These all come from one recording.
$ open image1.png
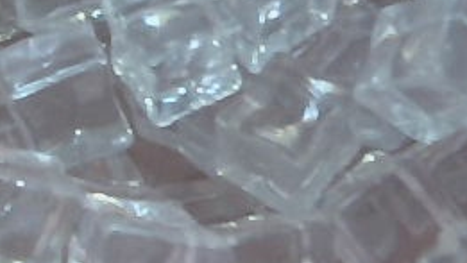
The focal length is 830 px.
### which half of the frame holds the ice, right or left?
left

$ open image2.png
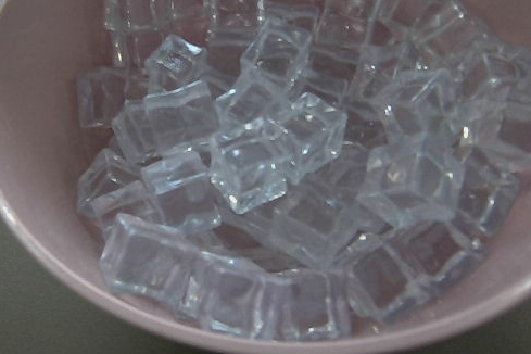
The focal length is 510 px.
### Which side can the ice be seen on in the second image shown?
left

